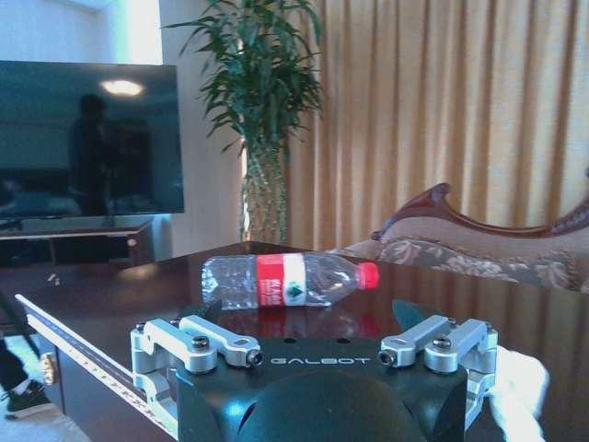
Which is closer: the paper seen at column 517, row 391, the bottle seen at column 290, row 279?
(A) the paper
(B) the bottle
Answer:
(A)
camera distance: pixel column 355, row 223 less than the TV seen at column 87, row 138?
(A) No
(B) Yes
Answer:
(A)
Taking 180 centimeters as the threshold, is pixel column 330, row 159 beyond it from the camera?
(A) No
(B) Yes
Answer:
(B)
